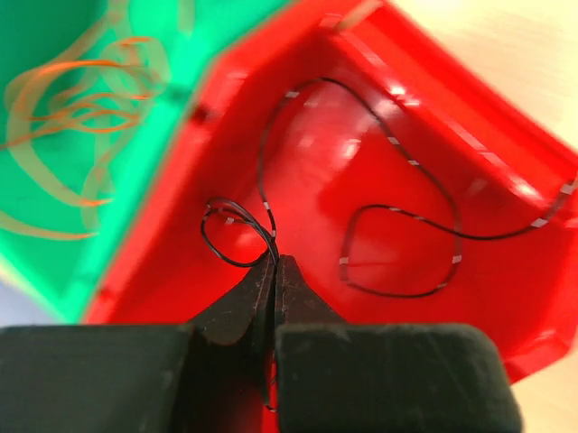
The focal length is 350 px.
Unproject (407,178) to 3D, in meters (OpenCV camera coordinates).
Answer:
(0.053, -0.020, 0.162)

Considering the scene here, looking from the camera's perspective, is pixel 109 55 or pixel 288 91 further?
pixel 109 55

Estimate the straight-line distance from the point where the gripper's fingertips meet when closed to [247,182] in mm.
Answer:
47

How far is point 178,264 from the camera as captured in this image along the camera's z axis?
180 mm

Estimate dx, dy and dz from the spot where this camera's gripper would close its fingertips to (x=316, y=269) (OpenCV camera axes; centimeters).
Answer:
(2.0, 1.0, 4.6)

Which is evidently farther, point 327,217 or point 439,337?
point 327,217

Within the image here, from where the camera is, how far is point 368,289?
189 mm

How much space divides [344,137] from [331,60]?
1.70 inches

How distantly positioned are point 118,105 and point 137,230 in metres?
0.108

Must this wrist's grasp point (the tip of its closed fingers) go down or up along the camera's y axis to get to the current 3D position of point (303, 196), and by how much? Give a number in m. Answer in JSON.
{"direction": "up", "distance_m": 0.029}

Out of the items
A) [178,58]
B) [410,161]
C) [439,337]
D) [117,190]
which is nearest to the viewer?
[439,337]

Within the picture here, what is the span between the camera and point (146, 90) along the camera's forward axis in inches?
7.43

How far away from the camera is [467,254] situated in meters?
0.159

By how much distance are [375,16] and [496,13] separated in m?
0.054

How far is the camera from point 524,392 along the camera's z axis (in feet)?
0.598

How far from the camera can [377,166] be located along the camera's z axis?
16.5 centimetres

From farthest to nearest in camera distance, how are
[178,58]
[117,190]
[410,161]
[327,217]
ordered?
1. [327,217]
2. [410,161]
3. [117,190]
4. [178,58]

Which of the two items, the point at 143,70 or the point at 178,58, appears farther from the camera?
the point at 143,70

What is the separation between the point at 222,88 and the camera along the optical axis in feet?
0.323

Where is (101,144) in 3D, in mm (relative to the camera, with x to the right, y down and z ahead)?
(-113, -46, 208)

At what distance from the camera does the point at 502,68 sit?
5.41 inches

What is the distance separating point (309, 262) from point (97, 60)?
160 millimetres

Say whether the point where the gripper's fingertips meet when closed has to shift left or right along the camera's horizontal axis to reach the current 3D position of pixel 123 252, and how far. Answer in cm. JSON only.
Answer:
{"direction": "left", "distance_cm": 5.8}

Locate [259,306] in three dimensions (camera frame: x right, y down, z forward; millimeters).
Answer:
(-8, 21, 88)

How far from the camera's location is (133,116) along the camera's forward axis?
197 millimetres

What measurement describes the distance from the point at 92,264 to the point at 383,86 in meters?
0.130

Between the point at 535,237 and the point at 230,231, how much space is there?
0.142m
